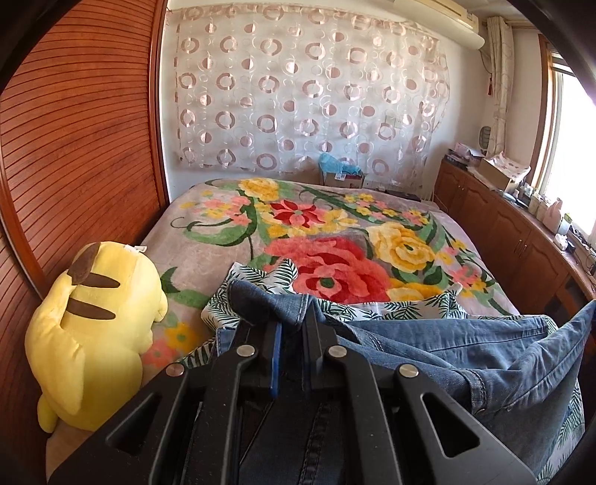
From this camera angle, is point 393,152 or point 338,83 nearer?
point 338,83

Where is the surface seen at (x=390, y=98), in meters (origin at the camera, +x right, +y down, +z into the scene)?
(0.733, -1.140, 1.336)

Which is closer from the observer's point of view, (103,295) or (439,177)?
(103,295)

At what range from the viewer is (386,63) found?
1.165 m

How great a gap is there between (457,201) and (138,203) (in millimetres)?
2048

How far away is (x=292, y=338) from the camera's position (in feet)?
0.321

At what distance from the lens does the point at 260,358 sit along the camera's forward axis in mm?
74

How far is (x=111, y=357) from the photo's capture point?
24.0cm

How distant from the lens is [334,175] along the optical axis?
156.9 cm

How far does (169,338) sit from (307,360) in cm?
43.4

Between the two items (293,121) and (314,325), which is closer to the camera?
(314,325)

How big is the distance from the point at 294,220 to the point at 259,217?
0.134 meters

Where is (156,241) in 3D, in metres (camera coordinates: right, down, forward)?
(-0.411, -0.029, 0.615)

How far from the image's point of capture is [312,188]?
110.8 cm

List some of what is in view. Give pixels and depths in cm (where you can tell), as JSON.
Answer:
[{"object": "floral blanket", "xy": [335, 231], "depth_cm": 84.4}, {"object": "slatted wooden wardrobe", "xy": [75, 149]}, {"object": "yellow plush toy", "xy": [97, 328]}, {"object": "leaf-print cloth", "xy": [410, 306]}]

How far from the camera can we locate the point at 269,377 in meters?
0.067

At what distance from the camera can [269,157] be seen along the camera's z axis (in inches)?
64.79

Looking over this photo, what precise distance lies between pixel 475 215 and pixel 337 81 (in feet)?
4.579
